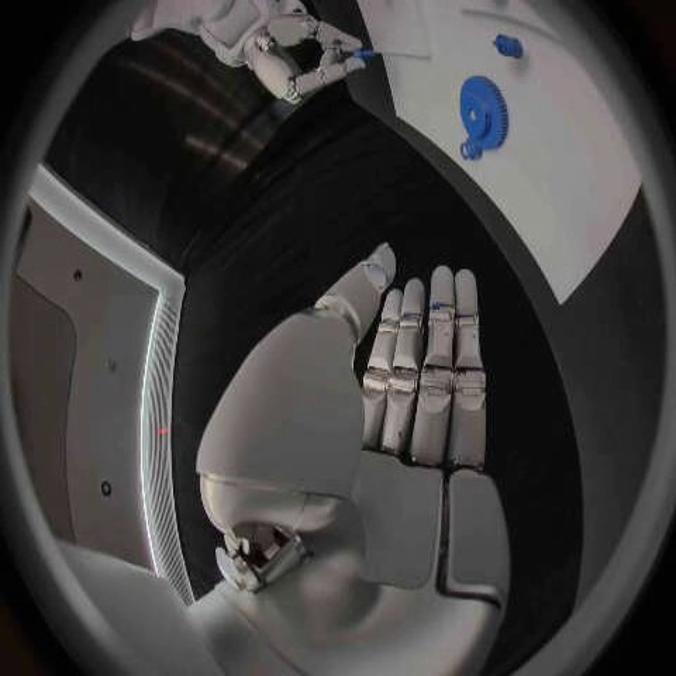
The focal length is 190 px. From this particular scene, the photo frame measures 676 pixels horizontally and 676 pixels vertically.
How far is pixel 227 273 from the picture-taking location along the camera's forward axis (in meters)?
1.013

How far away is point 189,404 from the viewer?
2.977 ft

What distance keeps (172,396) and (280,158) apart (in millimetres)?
1462

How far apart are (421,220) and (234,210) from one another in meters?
1.193

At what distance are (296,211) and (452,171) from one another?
0.832 metres

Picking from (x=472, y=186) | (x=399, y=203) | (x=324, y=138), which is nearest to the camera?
(x=472, y=186)

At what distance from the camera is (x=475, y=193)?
7.79 inches

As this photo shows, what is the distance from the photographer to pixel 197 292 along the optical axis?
114.6cm

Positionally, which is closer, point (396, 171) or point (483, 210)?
point (483, 210)

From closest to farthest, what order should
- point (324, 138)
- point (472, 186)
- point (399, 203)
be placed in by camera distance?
point (472, 186) → point (399, 203) → point (324, 138)

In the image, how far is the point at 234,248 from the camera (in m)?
1.048

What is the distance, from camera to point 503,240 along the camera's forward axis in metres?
0.183

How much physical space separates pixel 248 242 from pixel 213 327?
1.444ft

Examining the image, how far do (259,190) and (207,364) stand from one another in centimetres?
92.3

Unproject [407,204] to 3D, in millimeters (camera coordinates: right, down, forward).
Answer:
(256, -410, 647)

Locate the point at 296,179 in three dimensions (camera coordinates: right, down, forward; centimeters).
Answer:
(-26.2, -74.5, 96.6)

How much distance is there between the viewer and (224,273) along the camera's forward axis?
1029 millimetres

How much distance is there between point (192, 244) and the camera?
3.766ft

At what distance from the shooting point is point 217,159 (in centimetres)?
80.0

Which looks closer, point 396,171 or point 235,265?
point 396,171

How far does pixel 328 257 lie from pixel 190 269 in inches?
54.32

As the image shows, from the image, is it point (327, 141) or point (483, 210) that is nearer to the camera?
point (483, 210)

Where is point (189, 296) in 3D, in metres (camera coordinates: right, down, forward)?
(-1.173, -0.257, 1.199)
